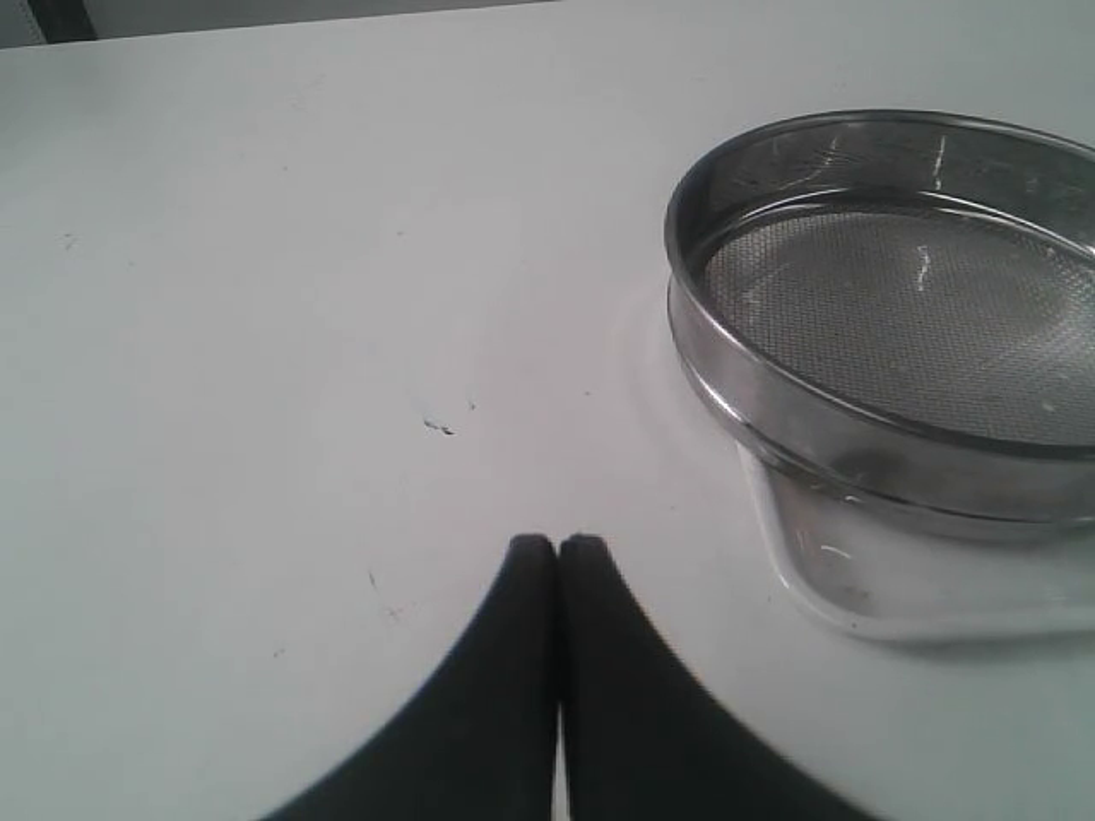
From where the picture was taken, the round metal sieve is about thirty-five centimetres away.
